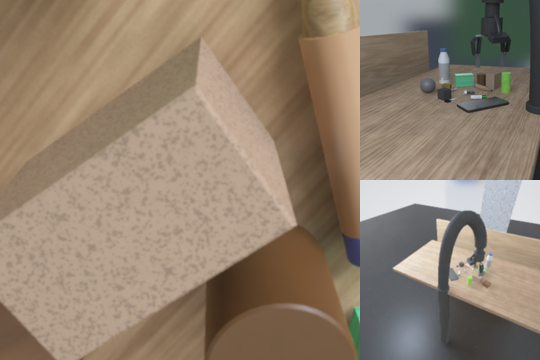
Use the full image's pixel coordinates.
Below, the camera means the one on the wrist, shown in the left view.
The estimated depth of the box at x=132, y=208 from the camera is 132 millimeters.
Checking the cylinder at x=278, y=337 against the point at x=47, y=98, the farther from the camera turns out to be the point at x=47, y=98.
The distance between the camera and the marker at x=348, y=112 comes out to 165 millimeters.
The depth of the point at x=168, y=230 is 134 millimeters.
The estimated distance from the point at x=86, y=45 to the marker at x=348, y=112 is 71 millimeters.
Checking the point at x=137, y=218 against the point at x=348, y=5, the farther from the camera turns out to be the point at x=348, y=5.
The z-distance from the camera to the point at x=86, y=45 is 180 millimeters.
